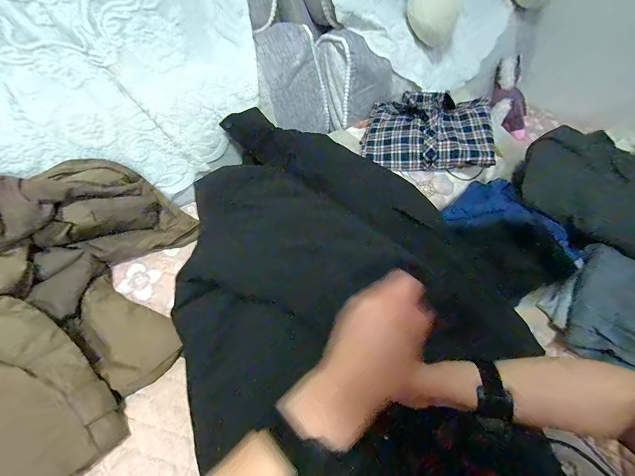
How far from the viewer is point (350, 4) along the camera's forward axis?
68.4 centimetres

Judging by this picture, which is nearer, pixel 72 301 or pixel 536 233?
pixel 72 301

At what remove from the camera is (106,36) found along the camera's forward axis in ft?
1.691

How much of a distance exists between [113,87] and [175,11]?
0.198 meters

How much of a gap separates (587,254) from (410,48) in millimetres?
667

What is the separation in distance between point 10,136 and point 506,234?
949mm

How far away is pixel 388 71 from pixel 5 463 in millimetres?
1015

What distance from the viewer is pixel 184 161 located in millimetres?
654

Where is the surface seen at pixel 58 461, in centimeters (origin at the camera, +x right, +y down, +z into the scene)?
(-30.8, 26.7, 33.3)

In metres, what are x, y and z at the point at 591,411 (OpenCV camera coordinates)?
(0.296, 0.188, 0.303)

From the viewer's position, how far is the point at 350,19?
27.45 inches

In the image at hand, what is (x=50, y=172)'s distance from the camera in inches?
20.18

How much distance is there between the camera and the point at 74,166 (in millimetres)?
535

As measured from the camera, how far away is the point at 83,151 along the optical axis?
0.561 metres

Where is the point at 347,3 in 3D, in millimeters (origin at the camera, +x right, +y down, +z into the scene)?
(73, -568, 679)

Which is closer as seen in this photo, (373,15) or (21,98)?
(21,98)

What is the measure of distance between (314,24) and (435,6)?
34.6cm

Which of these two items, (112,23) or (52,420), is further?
(112,23)

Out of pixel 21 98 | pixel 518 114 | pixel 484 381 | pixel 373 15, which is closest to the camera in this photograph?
pixel 484 381

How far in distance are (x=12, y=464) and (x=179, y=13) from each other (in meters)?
0.758

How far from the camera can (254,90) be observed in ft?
2.156

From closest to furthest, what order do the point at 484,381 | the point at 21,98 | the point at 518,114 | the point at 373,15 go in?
the point at 484,381
the point at 21,98
the point at 373,15
the point at 518,114

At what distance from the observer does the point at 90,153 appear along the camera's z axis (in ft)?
1.863
